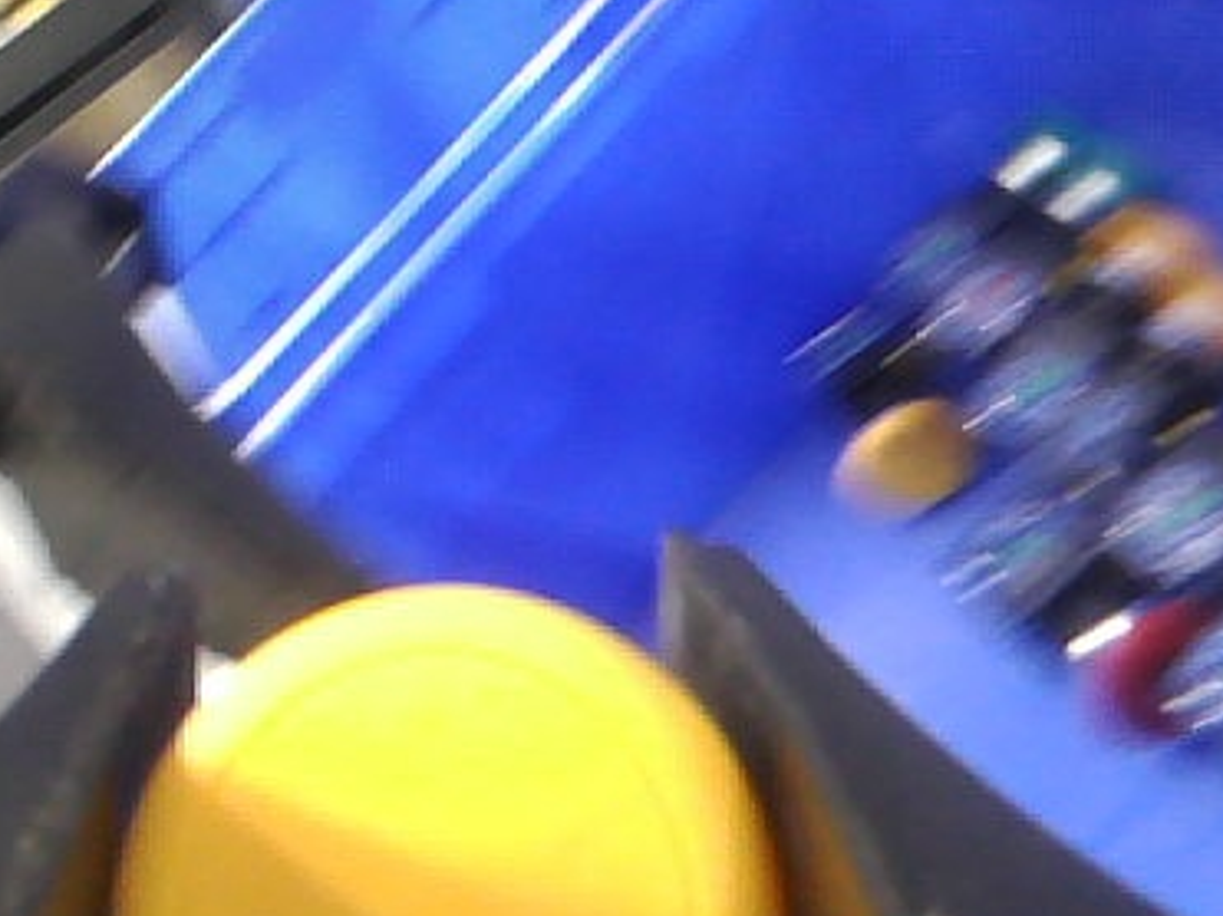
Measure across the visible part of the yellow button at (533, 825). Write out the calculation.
Actual size ≈ 3.4 cm
Opposite edges: (136, 825), (763, 825)
Size in pixels = 763 - 136 = 627 px
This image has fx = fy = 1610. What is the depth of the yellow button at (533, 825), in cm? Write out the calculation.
Depth = focal length · actual size / size in pixels = 1610 · 3.4 / 627 = 8.7 cm
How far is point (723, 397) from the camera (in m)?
0.60
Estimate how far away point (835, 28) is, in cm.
58.4
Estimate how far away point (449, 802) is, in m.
0.09
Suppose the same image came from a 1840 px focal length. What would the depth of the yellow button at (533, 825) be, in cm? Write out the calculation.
Depth = focal length · actual size / size in pixels = 1840 · 3.4 / 627 = 10.0 cm
